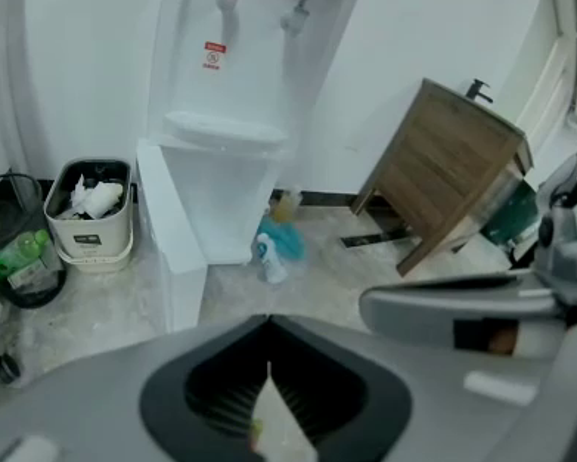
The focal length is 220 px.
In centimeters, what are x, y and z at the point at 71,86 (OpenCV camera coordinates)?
(-54.0, -35.6, 33.2)

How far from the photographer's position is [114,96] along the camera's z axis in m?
0.407

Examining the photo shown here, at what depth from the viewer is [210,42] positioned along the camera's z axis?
0.860 feet

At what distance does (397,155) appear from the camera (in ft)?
3.068

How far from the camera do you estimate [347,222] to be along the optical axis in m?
1.095

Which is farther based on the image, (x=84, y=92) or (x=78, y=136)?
(x=78, y=136)

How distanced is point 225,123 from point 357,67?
0.579 m

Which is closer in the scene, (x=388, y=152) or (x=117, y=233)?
(x=117, y=233)

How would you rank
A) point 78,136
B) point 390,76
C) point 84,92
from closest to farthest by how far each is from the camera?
point 84,92
point 78,136
point 390,76

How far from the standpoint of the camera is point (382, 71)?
26.74 inches

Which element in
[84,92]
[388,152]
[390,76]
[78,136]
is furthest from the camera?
[388,152]

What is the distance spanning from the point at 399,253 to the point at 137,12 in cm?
132.5

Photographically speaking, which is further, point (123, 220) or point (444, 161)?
point (444, 161)

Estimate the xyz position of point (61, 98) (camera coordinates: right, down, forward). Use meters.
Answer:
(-0.581, -0.333, 0.336)

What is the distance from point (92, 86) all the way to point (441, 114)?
1.181 meters

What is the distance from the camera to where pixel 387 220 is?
4.122 feet

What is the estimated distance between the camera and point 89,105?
0.390 m

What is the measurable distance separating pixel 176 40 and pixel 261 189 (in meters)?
0.373

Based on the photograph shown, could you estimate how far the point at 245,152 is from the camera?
0.396 metres

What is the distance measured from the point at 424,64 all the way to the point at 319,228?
0.830 metres

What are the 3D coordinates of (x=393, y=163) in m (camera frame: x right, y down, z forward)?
(0.486, -0.301, 0.959)

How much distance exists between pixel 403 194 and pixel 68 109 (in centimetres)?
124.1

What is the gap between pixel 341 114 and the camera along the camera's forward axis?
0.761 metres
